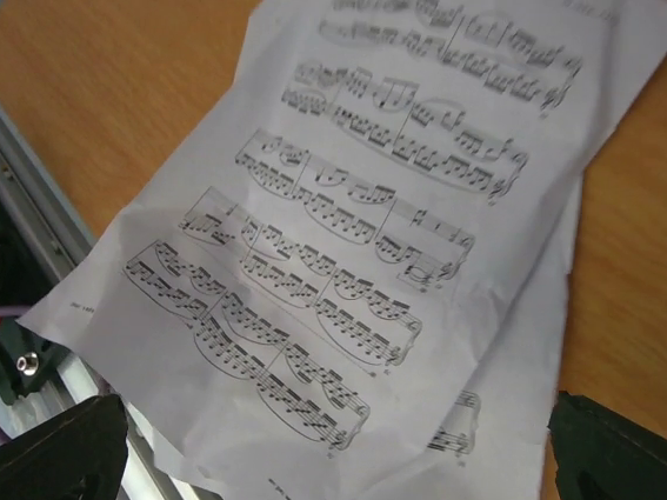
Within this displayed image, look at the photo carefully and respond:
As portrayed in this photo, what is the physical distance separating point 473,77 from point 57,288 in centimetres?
23.0

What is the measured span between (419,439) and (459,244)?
9.3 centimetres

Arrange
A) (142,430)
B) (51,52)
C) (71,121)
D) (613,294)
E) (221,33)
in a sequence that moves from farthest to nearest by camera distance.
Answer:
(51,52) > (71,121) > (221,33) > (142,430) > (613,294)

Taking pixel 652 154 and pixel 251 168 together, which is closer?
pixel 652 154

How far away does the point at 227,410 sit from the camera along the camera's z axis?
227mm

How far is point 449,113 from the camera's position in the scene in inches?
8.79

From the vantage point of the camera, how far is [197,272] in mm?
256

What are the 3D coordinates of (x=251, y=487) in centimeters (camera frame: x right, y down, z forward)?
(-3.8, 10.9, 20.9)

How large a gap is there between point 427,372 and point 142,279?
15.1cm

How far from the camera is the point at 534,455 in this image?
196 mm

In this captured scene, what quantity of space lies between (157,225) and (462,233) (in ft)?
0.542

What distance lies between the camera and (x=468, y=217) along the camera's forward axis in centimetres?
22.1

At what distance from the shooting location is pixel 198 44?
32.6cm

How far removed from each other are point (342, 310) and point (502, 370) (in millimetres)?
83

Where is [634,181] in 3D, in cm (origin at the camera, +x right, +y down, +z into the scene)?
(13.5, -3.1, 20.5)

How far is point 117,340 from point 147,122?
0.173 metres

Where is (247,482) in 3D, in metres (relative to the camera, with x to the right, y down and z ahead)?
(-0.040, 0.107, 0.210)

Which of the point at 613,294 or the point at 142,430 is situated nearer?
the point at 613,294

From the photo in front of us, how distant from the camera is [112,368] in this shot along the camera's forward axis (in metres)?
0.219

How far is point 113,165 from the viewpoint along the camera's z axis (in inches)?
13.12

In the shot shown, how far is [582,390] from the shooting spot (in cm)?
19.5

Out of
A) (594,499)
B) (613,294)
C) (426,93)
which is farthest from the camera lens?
(426,93)

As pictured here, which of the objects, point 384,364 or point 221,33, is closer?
point 384,364
